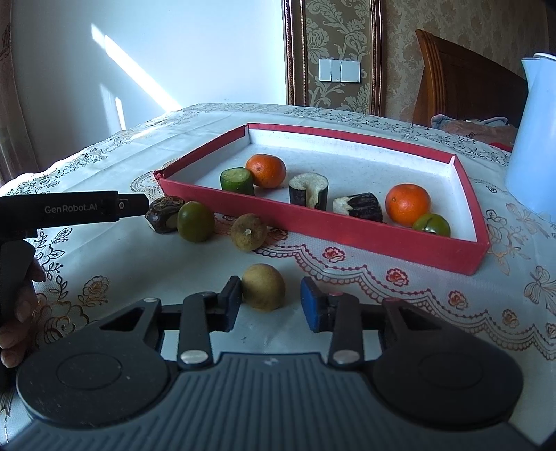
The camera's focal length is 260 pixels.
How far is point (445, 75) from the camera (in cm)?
84.4
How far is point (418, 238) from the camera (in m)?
0.162
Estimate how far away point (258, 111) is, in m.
0.631
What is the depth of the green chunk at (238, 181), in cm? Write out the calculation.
Physical span: about 3.2 cm
Edge pixels: (220, 183), (253, 180)
Span in the image = sqrt((253 - 220)^2 + (183 - 180)^2) = 33 px
Distance = focal length * physical span / span in the image = 260 * 3.2 / 33 = 25.2 cm
